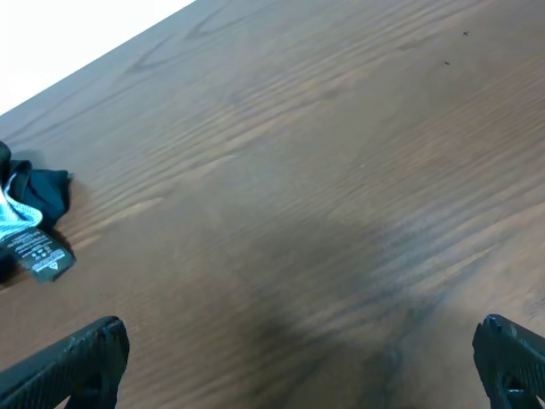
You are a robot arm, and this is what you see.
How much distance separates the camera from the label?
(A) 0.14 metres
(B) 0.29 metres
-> B
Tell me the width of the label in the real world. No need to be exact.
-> 0.03 metres.
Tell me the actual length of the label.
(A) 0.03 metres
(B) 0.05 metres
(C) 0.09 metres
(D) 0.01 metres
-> B
